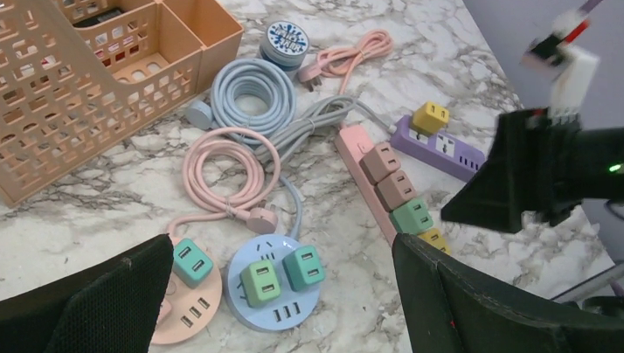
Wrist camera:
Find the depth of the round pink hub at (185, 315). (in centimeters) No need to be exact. Its depth is about 37cm.
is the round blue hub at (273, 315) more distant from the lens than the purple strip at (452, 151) No
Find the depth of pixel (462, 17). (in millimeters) Approximately 843mm.
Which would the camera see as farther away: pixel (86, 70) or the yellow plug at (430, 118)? That would be the yellow plug at (430, 118).
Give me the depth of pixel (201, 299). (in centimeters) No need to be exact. It's roughly 38cm from the lens.
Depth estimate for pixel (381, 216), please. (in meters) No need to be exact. Roughly 0.52m from the viewpoint.
